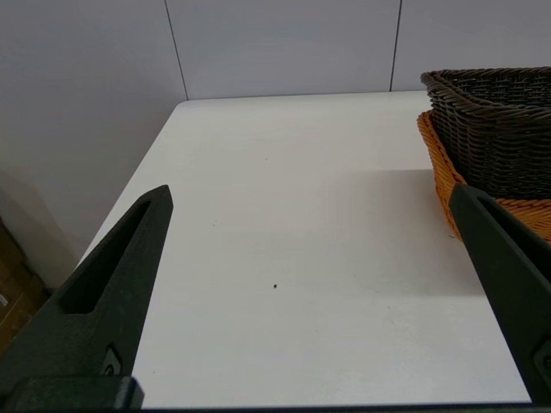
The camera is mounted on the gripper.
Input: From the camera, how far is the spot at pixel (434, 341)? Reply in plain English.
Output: 308 millimeters or so.
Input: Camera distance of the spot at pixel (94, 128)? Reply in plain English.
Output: Roughly 805 millimeters.
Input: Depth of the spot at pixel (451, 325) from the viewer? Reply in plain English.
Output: 318 millimeters or so.
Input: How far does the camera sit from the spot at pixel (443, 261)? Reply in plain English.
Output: Approximately 375 millimeters.
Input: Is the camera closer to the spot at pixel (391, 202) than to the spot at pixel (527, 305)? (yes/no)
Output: No
